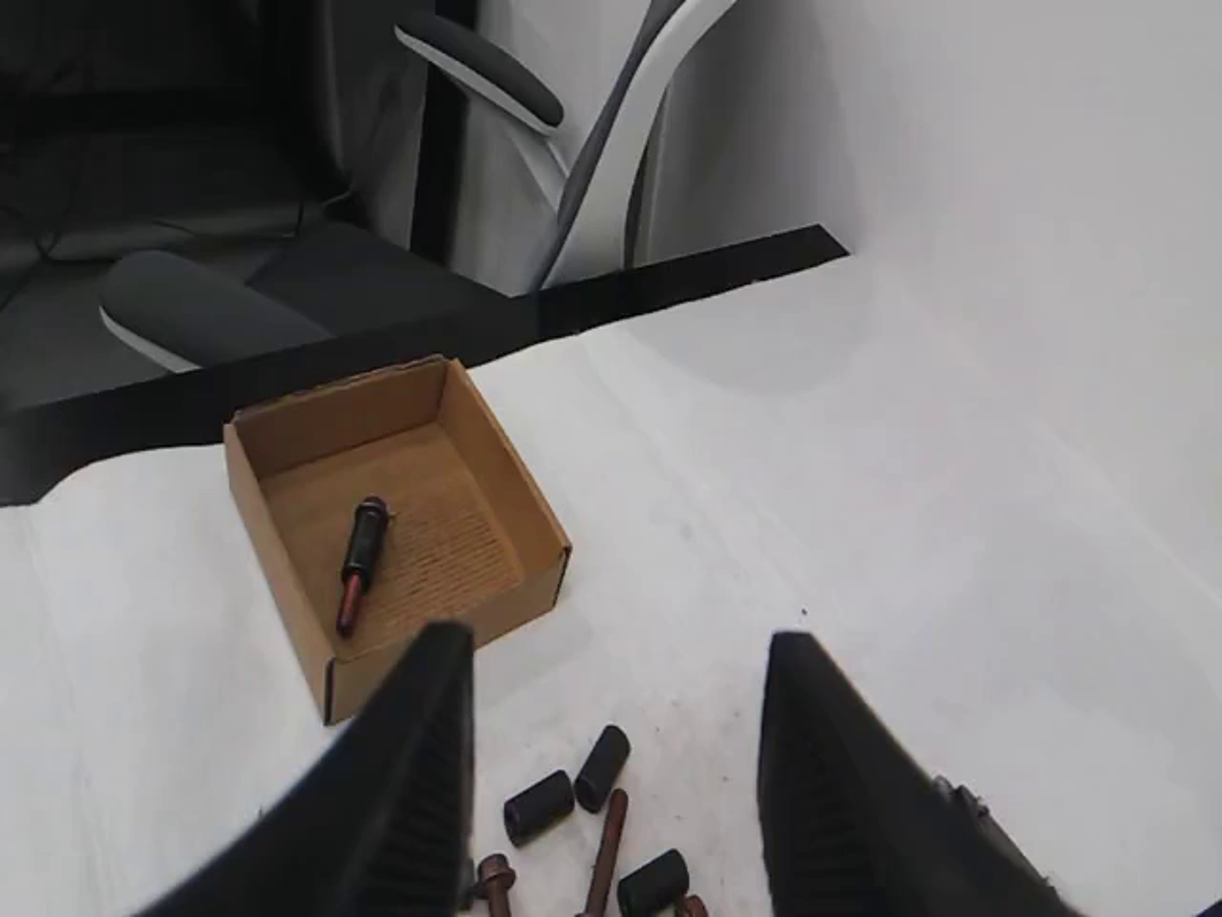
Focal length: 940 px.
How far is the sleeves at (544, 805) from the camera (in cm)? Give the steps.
Real span ≈ 2.9 cm
Edge pixels: (507, 828), (572, 788)
Apparent span = √((572 − 507)² + (828 − 788)²) = 76 px
Distance from the camera = focal length × real span ÷ apparent span = 940 × 2.9 ÷ 76 = 35.9 cm
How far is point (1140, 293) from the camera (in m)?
0.62
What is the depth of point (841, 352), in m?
0.70
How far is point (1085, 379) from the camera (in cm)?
66.6
